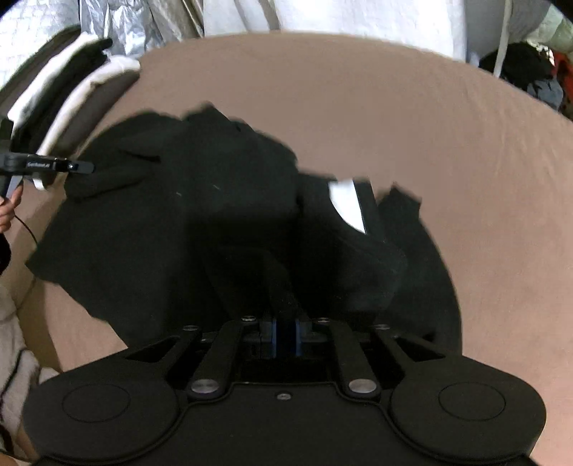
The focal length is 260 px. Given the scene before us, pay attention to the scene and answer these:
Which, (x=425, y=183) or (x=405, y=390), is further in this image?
(x=425, y=183)

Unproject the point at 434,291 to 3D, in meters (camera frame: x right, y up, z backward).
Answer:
(0.108, -0.028, -0.168)

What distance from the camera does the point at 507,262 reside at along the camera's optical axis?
18.1cm

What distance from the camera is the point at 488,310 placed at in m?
0.17

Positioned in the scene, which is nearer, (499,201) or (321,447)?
(321,447)

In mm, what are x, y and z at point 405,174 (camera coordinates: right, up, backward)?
(124, 77, -243)

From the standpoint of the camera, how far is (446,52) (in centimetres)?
41.7

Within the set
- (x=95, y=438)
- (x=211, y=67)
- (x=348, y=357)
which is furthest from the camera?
(x=211, y=67)

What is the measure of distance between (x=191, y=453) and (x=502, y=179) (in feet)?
1.08

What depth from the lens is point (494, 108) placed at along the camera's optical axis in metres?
0.26

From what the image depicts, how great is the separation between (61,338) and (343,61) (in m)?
0.59

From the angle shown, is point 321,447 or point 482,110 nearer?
point 321,447

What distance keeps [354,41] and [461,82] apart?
0.734ft

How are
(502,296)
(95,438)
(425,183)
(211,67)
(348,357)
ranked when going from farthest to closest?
1. (211,67)
2. (425,183)
3. (502,296)
4. (348,357)
5. (95,438)

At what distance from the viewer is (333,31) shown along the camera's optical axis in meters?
0.51

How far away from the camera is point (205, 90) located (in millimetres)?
411

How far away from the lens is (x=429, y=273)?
0.17 metres

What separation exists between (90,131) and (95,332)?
47.6 cm

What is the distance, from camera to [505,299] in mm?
170

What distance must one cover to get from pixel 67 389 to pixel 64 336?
0.31m

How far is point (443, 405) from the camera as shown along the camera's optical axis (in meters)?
0.05

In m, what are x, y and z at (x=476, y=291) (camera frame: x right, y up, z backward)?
(0.161, -0.033, -0.181)

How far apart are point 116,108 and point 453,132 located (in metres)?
0.67
